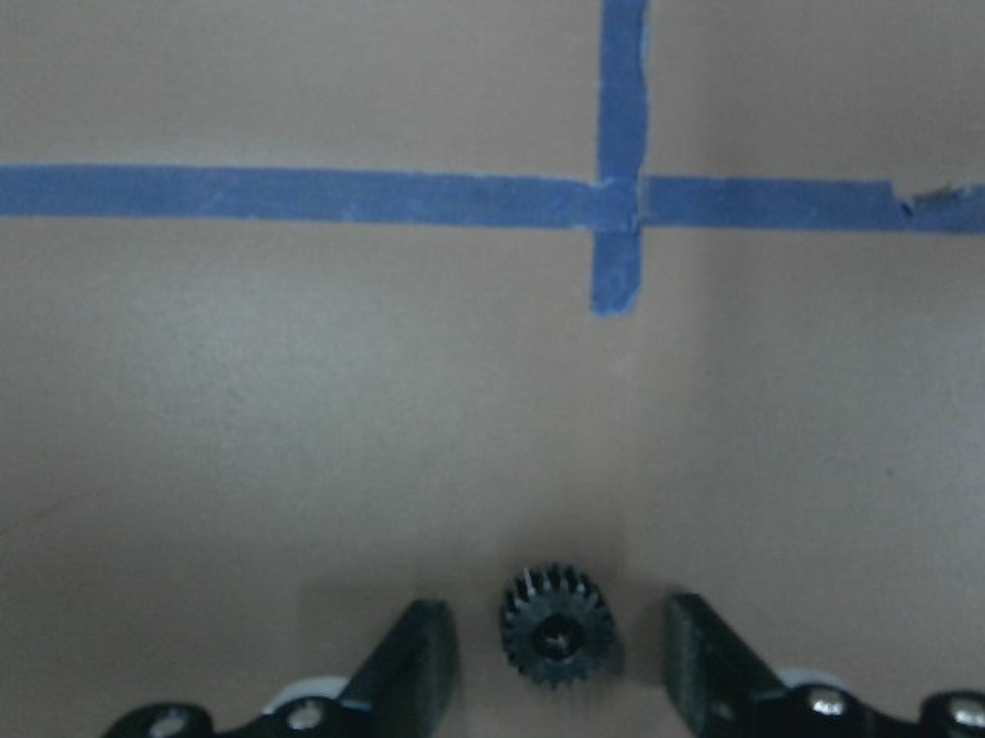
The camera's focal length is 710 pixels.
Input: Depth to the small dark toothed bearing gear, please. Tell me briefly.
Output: Roughly 5.6 inches.
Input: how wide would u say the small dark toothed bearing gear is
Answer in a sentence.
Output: I'd estimate 0.9 inches.
